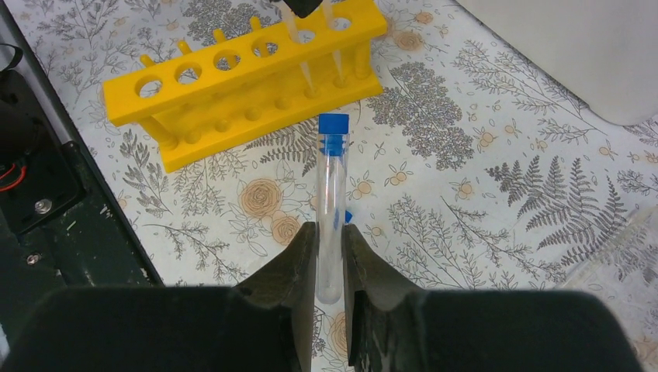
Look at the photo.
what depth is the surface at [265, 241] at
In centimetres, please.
30.5 cm or so.
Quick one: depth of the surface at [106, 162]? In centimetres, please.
Roughly 34.2 cm.
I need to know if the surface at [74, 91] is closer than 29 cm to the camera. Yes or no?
No.
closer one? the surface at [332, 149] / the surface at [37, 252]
The surface at [332, 149].
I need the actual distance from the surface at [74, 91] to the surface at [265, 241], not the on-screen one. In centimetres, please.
roughly 29.0 cm
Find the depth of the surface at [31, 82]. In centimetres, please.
Somewhere near 38.6 cm.
